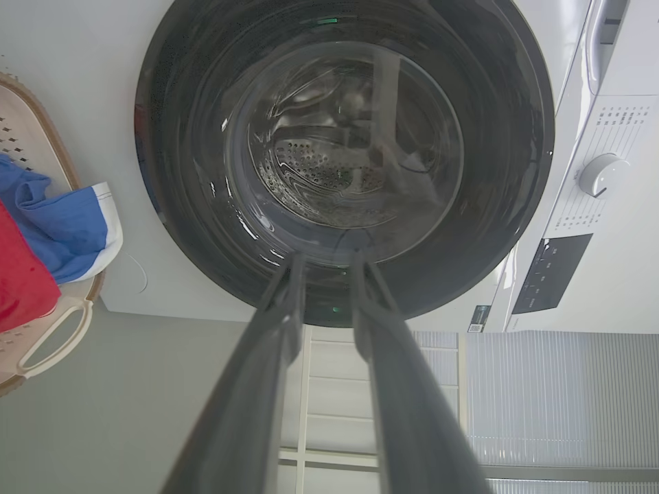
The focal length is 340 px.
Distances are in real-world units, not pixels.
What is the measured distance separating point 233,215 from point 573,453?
230.7cm

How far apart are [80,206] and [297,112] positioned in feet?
0.98

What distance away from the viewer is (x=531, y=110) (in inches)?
13.60

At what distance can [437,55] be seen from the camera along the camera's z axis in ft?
1.15

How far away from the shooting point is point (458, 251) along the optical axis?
0.46 metres

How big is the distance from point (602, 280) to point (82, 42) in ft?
2.72

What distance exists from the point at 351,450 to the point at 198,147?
205.6 cm

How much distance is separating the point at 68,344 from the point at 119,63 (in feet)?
1.11

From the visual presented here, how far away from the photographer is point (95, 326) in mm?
672

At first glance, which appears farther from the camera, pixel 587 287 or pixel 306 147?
pixel 587 287

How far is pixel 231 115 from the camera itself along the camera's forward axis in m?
0.42

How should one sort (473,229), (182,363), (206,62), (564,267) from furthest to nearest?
(182,363)
(564,267)
(473,229)
(206,62)

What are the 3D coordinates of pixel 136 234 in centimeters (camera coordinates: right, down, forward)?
(-30.6, -1.9, 54.3)

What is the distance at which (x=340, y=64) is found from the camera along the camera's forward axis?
0.40m

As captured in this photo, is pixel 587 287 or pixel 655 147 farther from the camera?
pixel 587 287

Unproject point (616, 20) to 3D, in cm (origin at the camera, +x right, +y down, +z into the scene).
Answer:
(30.2, -23.8, 32.4)

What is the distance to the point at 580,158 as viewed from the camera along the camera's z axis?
412 millimetres

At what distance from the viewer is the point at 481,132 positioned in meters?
0.38

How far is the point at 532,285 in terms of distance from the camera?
0.54m

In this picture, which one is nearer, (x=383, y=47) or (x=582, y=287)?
(x=383, y=47)

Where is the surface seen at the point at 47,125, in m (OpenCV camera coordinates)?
(-0.324, -0.140, 0.384)

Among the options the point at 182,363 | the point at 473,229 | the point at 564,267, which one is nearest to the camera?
the point at 473,229

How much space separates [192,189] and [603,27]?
504 millimetres
